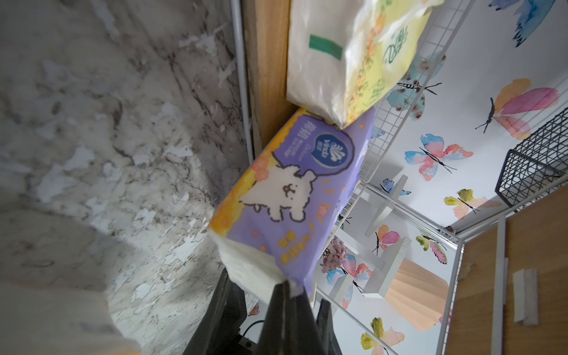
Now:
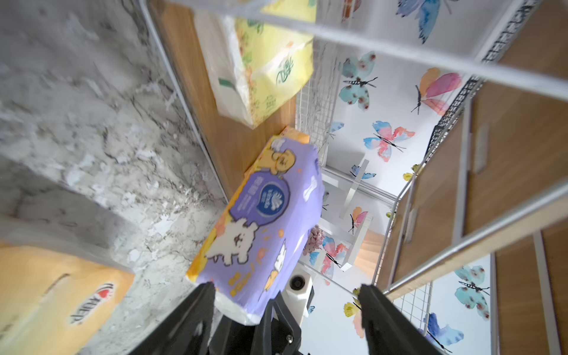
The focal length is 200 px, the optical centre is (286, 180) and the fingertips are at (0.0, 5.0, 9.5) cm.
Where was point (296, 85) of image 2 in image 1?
[399, 72]
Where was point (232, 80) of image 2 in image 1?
[341, 39]
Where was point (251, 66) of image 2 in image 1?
[385, 15]
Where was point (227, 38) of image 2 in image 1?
out of view
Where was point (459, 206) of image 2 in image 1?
out of view
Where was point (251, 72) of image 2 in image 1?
[381, 29]
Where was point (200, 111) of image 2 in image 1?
[263, 86]
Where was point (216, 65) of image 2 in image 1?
[318, 9]
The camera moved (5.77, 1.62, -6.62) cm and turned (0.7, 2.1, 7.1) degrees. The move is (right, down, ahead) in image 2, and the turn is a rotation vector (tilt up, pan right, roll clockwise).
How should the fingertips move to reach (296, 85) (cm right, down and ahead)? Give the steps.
In image 1: (399, 72)
Lens distortion: small
With the camera's turn undone = (399, 72) rotated by (-0.7, -2.1, -7.1) degrees = (375, 65)
Disparity in x = 375 - 296 = 79 px
Pixels from centre = 375 - 286 = 89 px
Depth = (focal length × move right - pixels from centre × move ahead) / disparity = (200 × 5.77 - 89 × (-6.62)) / 79 = (1154 - (-589.18)) / 79 = 1743.18 / 79 = 22.1 cm
Right of the camera ≈ 1.1 cm
Down from the camera ≈ -9.9 cm
From the fingertips = (right, down, depth) - fingertips = (1.1, -9.9, 22.1) - (0.0, 5.0, 9.5) = (1.1, -14.9, 12.6) cm
Would the fingertips close on that exact spot? no
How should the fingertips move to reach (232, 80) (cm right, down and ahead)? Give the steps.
In image 1: (341, 39)
Lens distortion: small
With the camera's turn undone = (341, 39) rotated by (-0.7, -2.1, -7.1) degrees = (315, 39)
Disparity in x = 315 - 232 = 83 px
Pixels from centre = 315 - 286 = 29 px
Depth = (focal length × move right - pixels from centre × move ahead) / disparity = (200 × 5.77 - 29 × (-6.62)) / 83 = (1154 - (-191.98)) / 83 = 1345.98 / 83 = 16.2 cm
Right of the camera ≈ -4.3 cm
Down from the camera ≈ -7.6 cm
From the fingertips = (right, down, depth) - fingertips = (-4.3, -7.6, 16.2) - (0.0, 5.0, 9.5) = (-4.3, -12.6, 6.7) cm
Would the fingertips close on that exact spot? no
